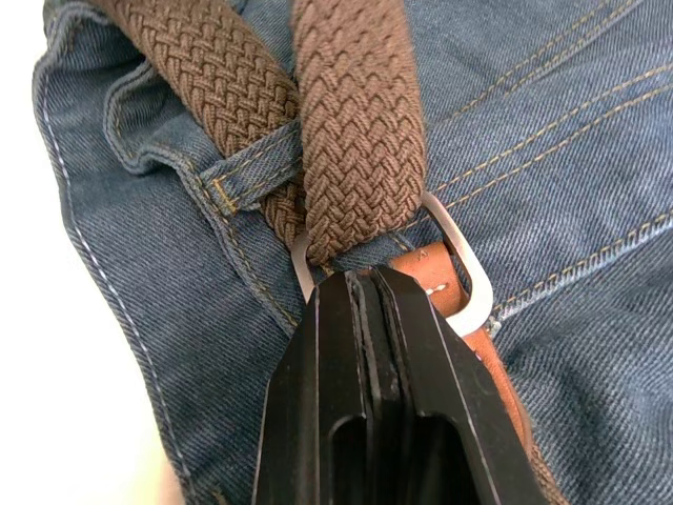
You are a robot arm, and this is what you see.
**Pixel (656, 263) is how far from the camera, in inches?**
3.9 inches

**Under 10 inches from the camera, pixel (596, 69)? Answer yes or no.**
Yes

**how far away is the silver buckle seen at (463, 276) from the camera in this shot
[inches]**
3.9 inches

